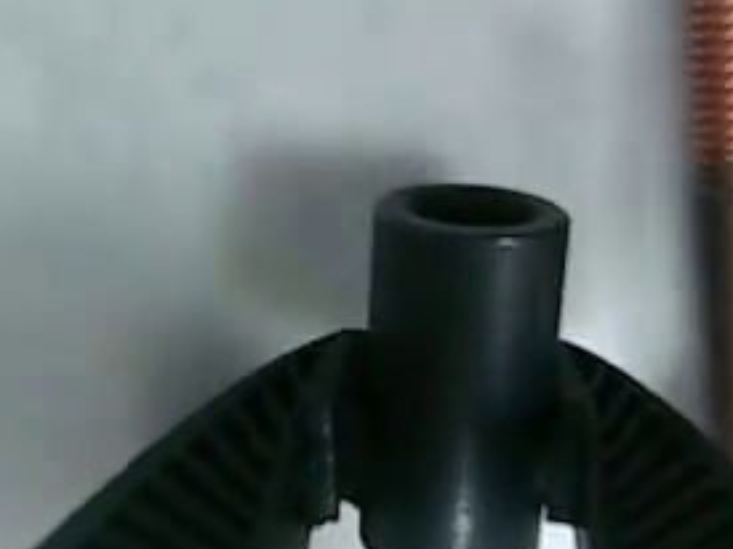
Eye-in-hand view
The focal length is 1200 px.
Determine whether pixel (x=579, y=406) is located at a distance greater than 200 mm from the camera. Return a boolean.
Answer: False
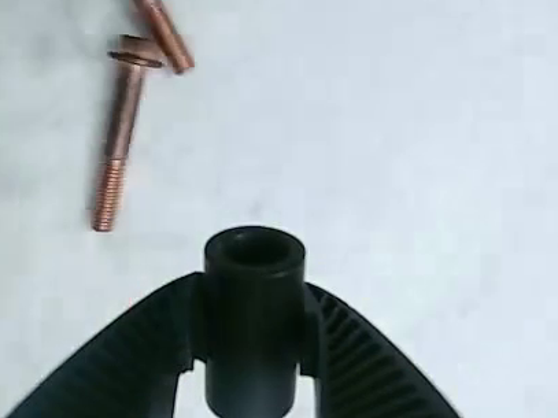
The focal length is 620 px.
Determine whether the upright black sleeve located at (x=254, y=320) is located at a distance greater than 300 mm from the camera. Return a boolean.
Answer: False
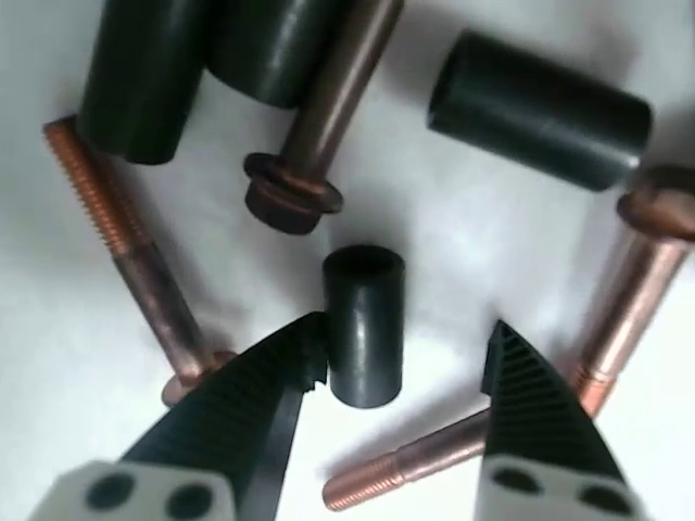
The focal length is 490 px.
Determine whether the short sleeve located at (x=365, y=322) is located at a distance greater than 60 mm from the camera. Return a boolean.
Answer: True
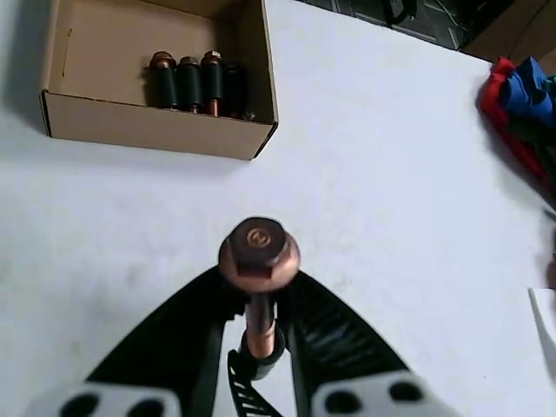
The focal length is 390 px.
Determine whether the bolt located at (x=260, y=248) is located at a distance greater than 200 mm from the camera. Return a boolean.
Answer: False
